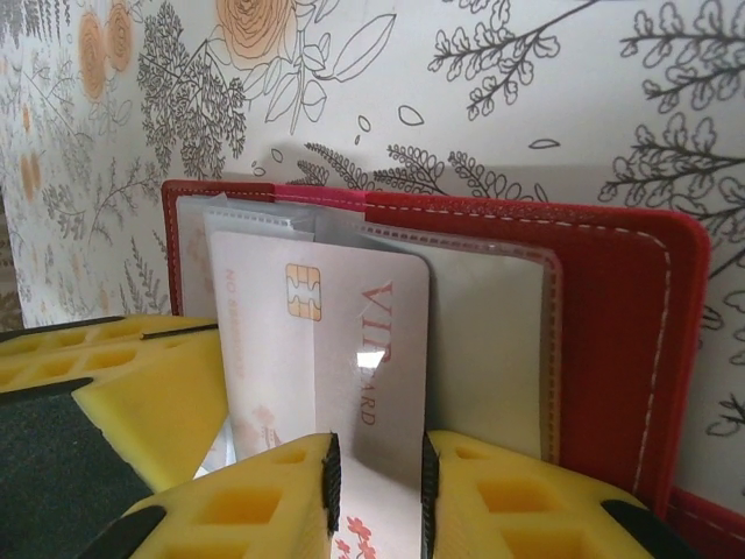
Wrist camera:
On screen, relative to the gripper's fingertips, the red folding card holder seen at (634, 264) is higher.
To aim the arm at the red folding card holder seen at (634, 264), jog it 3.5 cm right and 4.7 cm up.
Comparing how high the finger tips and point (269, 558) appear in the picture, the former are higher.
